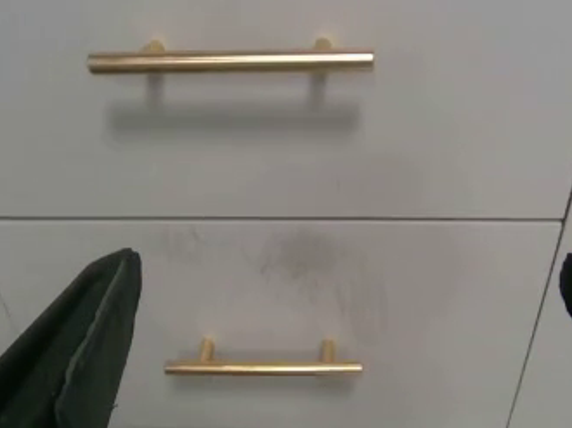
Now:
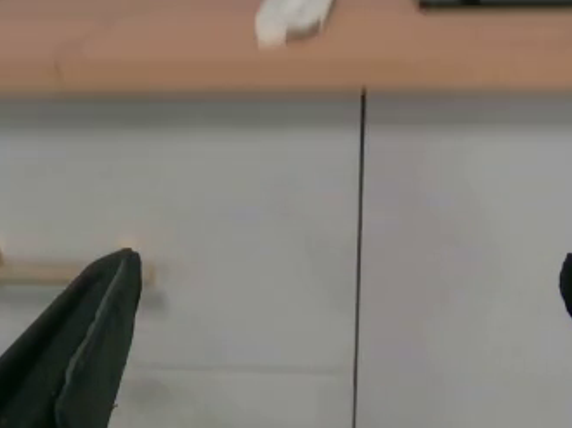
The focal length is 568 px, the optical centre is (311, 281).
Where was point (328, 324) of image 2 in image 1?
[551, 155]
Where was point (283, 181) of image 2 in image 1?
out of view
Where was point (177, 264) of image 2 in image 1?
[394, 62]
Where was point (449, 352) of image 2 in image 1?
out of view
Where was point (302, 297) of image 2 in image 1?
[532, 112]
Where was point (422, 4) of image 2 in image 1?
out of view
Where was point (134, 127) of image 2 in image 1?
out of view
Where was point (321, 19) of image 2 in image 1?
out of view
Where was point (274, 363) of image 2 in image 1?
[470, 213]
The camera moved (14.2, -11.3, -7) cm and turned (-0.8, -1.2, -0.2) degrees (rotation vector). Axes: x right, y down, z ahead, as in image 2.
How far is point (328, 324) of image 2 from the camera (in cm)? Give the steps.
Match in image 1: (551, 155)
Lens distortion: small
Without the rotation = (551, 155) rotated by (0.8, 1.2, 0.2) degrees = (566, 146)
Disparity in x = 566 − 328 = 238 px
Pixels from centre = 566 − 311 = 255 px
Depth = (focal length × move right − pixels from centre × move ahead) / disparity = (568 × 14.2 − 255 × (-7)) / 238 = (8065.6 − (-1785)) / 238 = 9850.6 / 238 = 41.4 cm
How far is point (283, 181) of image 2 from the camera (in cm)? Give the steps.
Match in image 1: out of view, so can't triangulate
Depth by eye ≈ 32.5 cm
